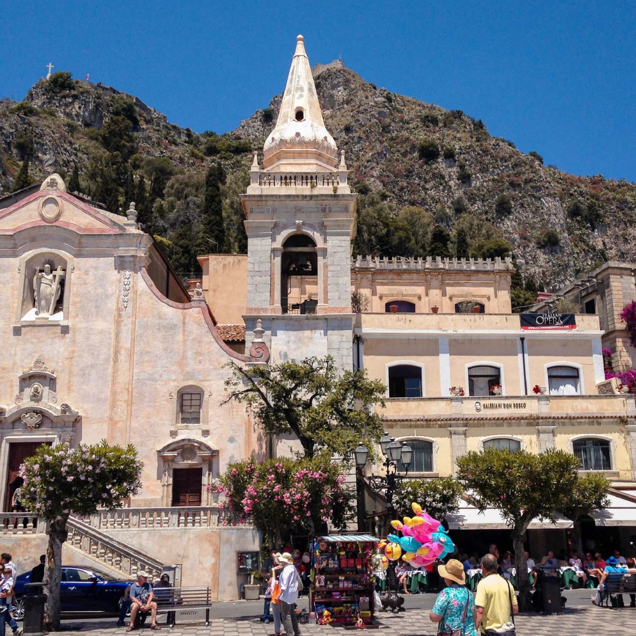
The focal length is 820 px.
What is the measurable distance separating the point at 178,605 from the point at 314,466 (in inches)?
232

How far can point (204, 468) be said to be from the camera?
96.0 feet

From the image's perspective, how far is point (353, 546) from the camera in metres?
18.4

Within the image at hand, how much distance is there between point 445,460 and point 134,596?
59.0 feet

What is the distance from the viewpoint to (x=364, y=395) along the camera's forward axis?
1063 inches

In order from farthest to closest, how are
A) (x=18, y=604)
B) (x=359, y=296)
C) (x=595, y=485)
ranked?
(x=359, y=296) → (x=595, y=485) → (x=18, y=604)

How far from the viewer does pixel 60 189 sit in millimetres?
32254

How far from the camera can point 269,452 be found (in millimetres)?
29953

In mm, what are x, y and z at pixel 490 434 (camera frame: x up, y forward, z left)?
(-4913, 34599, -7286)

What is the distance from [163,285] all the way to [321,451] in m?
13.9

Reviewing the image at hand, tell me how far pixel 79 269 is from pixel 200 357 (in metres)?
5.87

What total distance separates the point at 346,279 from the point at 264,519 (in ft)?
39.1

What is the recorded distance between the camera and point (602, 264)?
169 feet

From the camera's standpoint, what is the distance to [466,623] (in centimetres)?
1037

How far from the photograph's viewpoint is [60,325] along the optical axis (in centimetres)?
3081

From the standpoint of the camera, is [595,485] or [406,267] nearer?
[595,485]

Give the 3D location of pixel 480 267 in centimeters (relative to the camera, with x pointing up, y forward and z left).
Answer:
(325, 5294, -1051)

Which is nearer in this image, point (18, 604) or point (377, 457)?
point (18, 604)

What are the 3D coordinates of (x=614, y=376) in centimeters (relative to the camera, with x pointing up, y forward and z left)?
(-319, 4486, -1624)

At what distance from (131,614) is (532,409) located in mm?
21361

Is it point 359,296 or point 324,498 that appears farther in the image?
point 359,296

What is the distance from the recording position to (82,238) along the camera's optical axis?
31686 millimetres

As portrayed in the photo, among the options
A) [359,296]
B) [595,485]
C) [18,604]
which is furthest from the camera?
[359,296]
